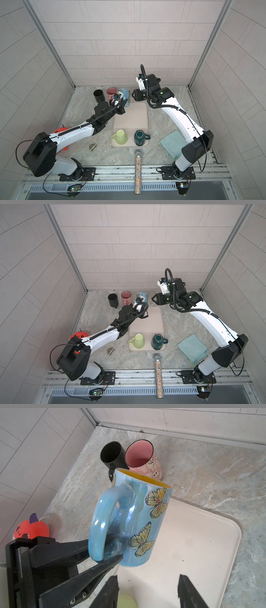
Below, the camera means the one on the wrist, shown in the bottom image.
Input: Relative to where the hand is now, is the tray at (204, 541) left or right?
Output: right
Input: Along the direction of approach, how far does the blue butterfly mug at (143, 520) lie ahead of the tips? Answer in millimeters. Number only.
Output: 76
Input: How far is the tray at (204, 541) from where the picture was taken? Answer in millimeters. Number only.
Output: 368
